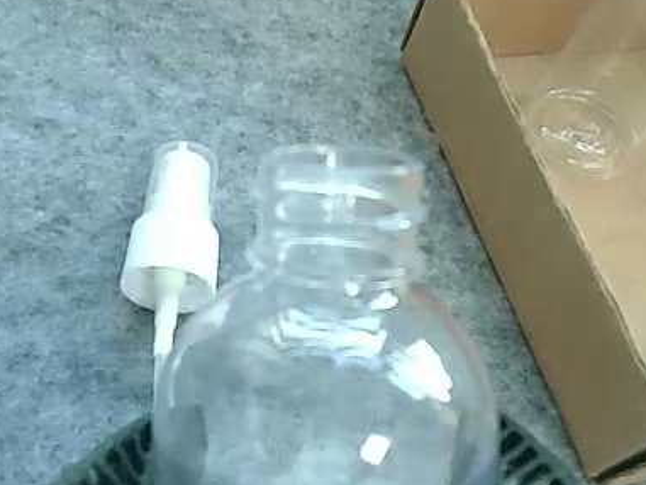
I want the depth gap: how far behind the spot at pixel (397,448) is the spot at pixel (4,268)? -> Approx. 8.2 centimetres
What's the camera depth reading for the spot at pixel (60,448)? -> Approx. 16.5 centimetres
Could you estimate how far the spot at pixel (219,394) is from the camera? -> Approx. 10.9 centimetres
What depth does the camera see the spot at pixel (533,365) at? -> Approx. 20.4 centimetres
Next: the spot at pixel (2,234) or the spot at pixel (329,336), which is closer to the camera? -> The spot at pixel (329,336)
Estimate the real-world distance between the spot at pixel (60,448) and the spot at pixel (329,336). -> Approx. 8.6 centimetres
What distance separates the spot at pixel (4,268) from the spot at pixel (397,448)? -> Approx. 12.3 centimetres
